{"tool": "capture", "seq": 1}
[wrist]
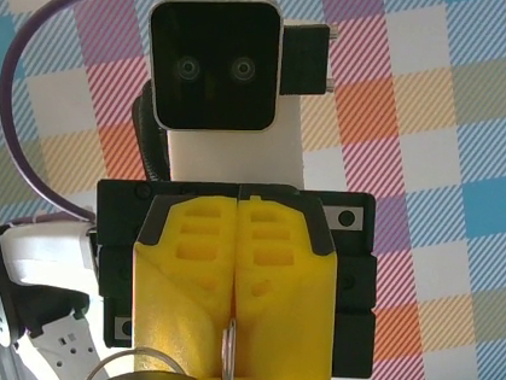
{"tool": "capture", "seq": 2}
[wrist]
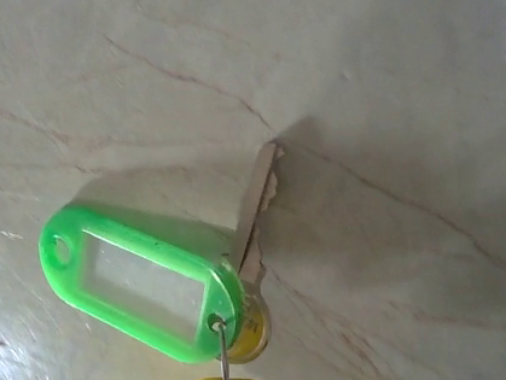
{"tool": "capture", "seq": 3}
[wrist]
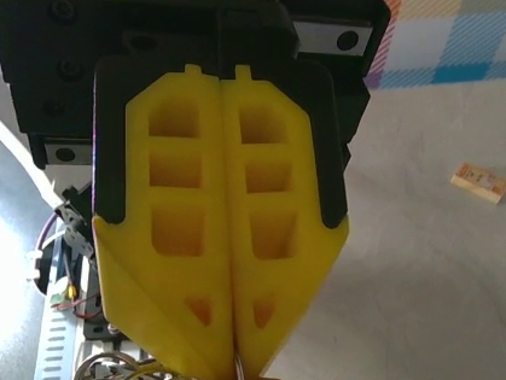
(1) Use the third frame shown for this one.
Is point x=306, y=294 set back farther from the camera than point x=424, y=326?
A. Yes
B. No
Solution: B
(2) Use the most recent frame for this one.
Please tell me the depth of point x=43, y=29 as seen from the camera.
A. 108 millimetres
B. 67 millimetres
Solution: A
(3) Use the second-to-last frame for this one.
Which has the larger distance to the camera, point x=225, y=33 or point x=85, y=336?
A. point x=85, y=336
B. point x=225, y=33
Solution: A
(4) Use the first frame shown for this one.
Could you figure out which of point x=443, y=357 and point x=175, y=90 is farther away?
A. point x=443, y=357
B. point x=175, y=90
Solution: A
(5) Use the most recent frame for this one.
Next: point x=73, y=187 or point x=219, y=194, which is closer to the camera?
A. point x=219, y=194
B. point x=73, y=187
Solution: A
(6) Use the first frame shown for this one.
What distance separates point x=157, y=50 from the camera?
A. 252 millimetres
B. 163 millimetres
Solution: B
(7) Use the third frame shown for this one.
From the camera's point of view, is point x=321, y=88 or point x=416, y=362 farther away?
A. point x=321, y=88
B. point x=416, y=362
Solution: B
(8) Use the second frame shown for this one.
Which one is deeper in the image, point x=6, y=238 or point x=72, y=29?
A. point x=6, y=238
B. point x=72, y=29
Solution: A
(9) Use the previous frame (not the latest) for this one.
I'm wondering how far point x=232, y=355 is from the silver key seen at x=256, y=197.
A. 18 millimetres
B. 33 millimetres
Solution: B
